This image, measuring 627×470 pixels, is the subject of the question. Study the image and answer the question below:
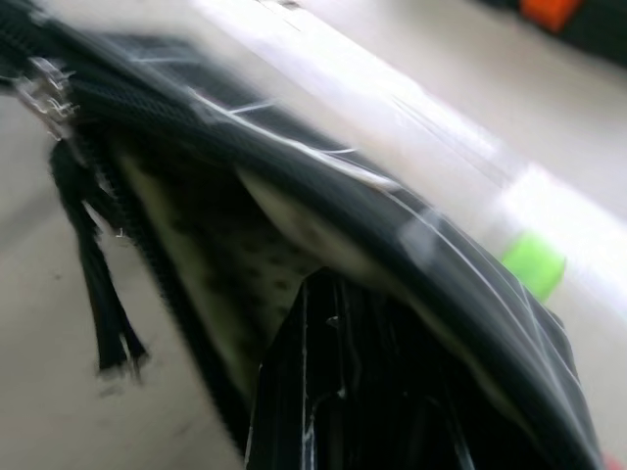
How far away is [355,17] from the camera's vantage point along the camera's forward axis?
0.247 metres

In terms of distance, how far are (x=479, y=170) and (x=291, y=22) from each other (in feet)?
0.467

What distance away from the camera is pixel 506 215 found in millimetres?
197

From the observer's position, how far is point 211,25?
8.62 inches

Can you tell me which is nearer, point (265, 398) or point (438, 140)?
point (265, 398)

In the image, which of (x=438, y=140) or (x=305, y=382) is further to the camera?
(x=438, y=140)

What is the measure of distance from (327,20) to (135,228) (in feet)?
0.688

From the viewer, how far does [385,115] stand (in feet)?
0.702

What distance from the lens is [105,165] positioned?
0.091 metres

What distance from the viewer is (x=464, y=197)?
198mm

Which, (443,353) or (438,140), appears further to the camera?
(438,140)

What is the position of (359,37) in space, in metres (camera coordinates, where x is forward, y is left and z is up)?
(0.238, -0.031, 0.123)

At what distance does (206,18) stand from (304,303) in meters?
0.215

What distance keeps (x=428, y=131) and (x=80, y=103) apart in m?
0.178

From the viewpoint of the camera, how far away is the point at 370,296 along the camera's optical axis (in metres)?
0.068

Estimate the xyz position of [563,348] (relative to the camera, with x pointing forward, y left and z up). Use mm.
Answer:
(75, -50, -22)

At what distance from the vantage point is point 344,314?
6.5cm

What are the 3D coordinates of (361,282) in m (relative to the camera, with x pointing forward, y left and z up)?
(0.070, -0.010, -0.009)

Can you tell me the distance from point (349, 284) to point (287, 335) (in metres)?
0.014

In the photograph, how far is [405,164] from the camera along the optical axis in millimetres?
202

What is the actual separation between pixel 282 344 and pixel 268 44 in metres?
0.203
